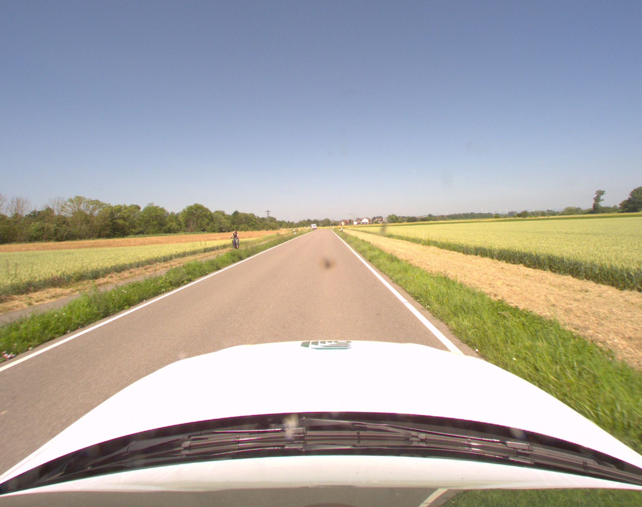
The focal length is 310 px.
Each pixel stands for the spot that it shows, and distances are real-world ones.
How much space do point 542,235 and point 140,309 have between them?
91.3 feet

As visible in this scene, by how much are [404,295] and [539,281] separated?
585 centimetres

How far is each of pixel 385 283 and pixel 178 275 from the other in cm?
588

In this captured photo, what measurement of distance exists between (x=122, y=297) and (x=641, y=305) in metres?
11.3

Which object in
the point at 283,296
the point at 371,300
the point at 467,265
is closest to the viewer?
the point at 371,300

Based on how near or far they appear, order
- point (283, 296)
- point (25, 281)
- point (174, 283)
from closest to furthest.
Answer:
1. point (283, 296)
2. point (174, 283)
3. point (25, 281)

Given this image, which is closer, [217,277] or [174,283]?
[174,283]

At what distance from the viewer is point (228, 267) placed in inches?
493

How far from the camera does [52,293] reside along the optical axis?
32.1 ft

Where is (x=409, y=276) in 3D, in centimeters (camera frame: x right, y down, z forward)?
(218, 55, 775)

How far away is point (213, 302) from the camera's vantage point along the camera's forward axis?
6.66 metres

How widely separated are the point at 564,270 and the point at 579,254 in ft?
2.78

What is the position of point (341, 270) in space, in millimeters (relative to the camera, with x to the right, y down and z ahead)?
(655, 528, 10263)

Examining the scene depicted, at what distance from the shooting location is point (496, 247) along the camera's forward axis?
14.9 metres

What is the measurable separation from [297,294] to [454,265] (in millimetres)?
8505

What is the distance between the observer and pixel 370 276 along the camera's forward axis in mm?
9064

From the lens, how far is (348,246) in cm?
2141

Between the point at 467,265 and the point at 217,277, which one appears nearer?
the point at 217,277

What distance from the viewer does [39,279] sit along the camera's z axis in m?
10.5

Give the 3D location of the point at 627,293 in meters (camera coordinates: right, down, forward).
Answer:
(7.72, 0.97, 7.94)

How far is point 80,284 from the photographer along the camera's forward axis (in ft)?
38.0

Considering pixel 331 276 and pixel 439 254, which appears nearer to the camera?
pixel 331 276

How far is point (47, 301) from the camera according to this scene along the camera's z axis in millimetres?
9026
